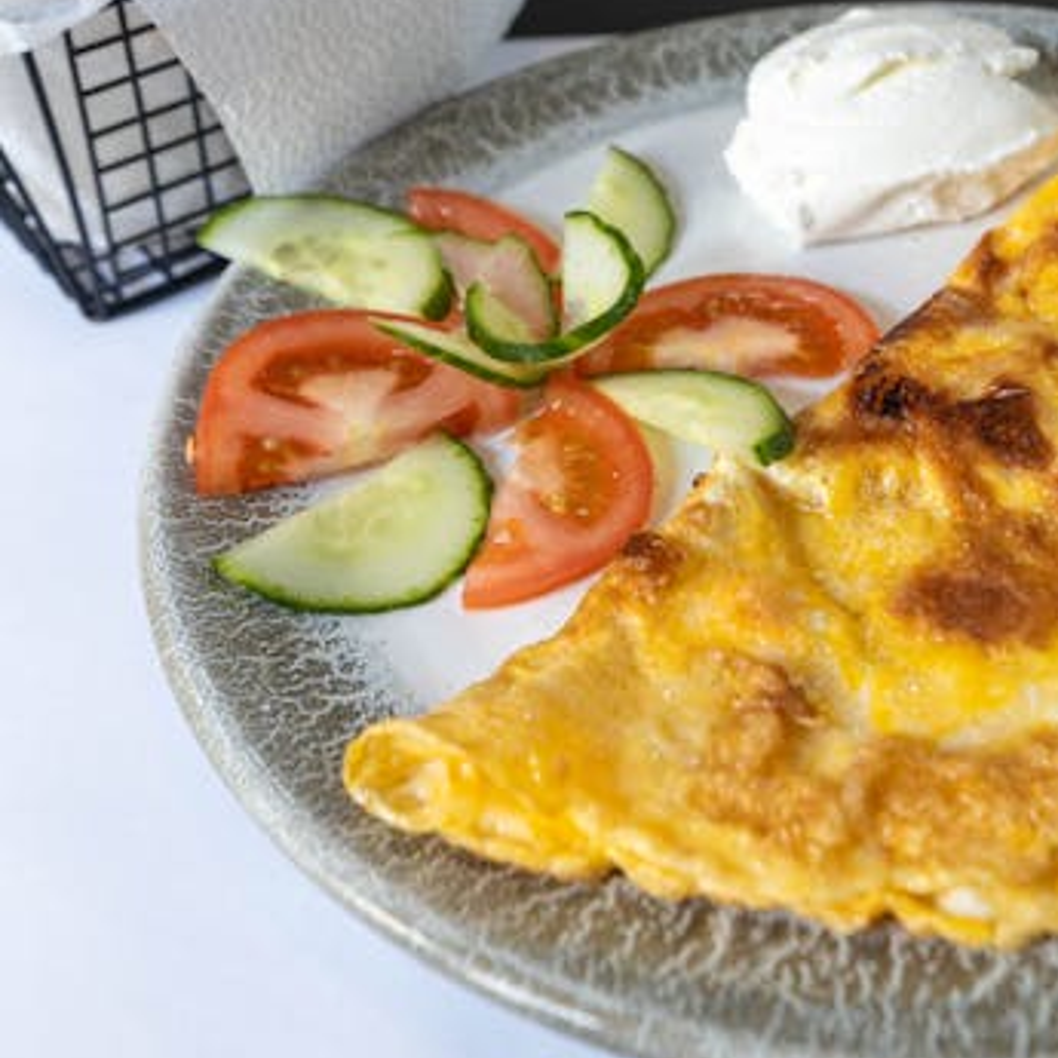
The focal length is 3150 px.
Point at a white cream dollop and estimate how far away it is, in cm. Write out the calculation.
Position in the image: (890, 124)
Edge pixels: (725, 151), (1050, 105)
Span in pixels = √((1050 - 725)² + (151 - 105)²) = 328 px
Physical span ≈ 7.1 cm
Depth = focal length × physical span / span in pixels = 3150 × 7.1 / 328 = 68.2 cm
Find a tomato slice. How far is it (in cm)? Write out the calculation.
Position in the image: (326, 403)
Edge pixels: (197, 418), (519, 394)
Span in pixels = √((519 - 197)² + (418 - 394)²) = 323 px
Physical span ≈ 6.3 cm
Depth = focal length × physical span / span in pixels = 3150 × 6.3 / 323 = 61.4 cm
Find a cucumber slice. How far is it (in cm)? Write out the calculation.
Position in the image: (372, 538)
Edge pixels: (231, 584), (489, 489)
Span in pixels = √((489 - 231)² + (584 - 489)²) = 275 px
Physical span ≈ 5.1 cm
Depth = focal length × physical span / span in pixels = 3150 × 5.1 / 275 = 58.4 cm
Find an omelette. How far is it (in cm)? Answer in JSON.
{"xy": [1016, 587], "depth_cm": 56.4}
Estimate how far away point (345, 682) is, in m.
0.558
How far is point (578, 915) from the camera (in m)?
0.510
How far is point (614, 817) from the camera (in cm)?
52.3
